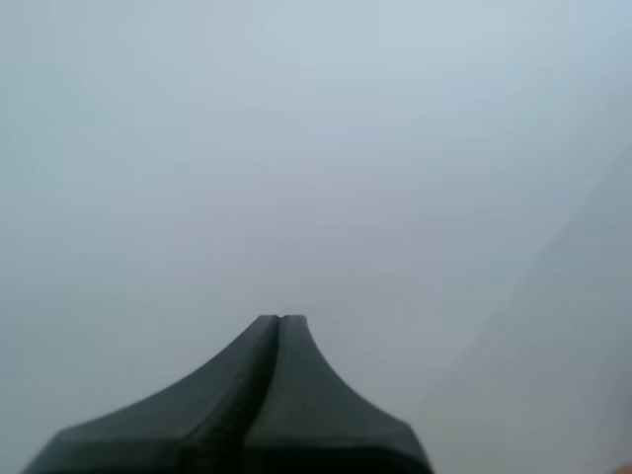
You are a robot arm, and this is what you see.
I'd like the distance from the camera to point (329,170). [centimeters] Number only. 36.7
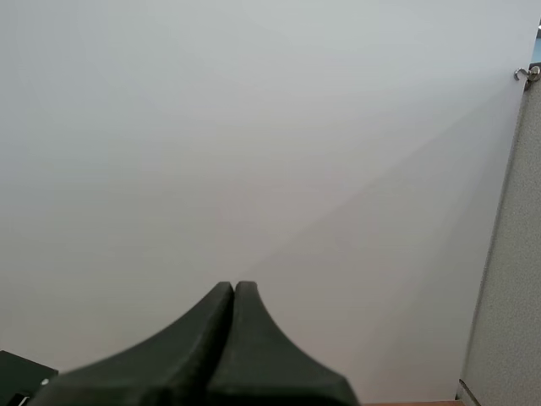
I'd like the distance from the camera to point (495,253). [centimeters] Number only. 55.9
